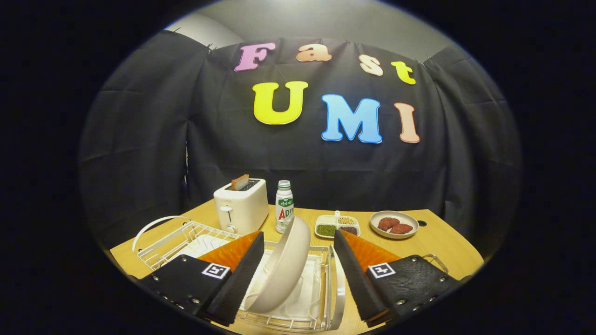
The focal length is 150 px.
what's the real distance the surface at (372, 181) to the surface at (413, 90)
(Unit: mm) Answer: 802 mm
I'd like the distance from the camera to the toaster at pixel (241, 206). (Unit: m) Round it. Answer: 0.38 m
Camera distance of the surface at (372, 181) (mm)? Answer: 777 mm
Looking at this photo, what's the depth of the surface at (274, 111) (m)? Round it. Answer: 0.77 m
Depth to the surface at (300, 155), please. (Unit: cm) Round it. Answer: 80 cm
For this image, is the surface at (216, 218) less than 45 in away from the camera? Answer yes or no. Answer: yes
